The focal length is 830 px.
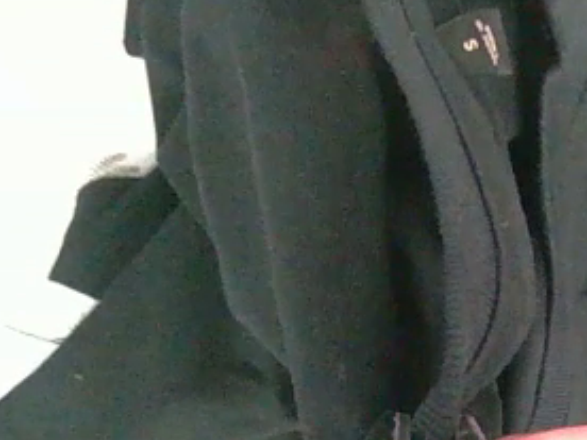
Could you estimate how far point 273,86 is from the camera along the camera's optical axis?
179 millimetres

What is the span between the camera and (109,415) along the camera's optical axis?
10.03 inches

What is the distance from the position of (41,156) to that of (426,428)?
0.708 feet

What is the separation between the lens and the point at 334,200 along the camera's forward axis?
17.1 cm

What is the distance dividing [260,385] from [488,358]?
12.1 cm

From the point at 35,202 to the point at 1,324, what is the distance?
45 millimetres

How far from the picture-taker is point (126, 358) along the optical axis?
25.9 centimetres

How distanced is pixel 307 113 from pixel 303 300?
0.039 m

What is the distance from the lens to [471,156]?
14.4 centimetres

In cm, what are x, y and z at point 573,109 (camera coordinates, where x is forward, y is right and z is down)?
(22.1, 7.6, -3.0)

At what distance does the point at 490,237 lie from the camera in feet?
0.467

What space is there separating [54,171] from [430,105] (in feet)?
0.631

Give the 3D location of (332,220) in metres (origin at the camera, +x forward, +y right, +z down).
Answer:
(0.169, 0.008, 0.000)

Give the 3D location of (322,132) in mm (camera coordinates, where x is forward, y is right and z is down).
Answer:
(175, 6, -18)

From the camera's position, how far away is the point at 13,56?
30.8cm

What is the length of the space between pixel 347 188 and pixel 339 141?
0.034 feet

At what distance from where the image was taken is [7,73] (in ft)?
1.012

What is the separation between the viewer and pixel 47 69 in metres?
0.307
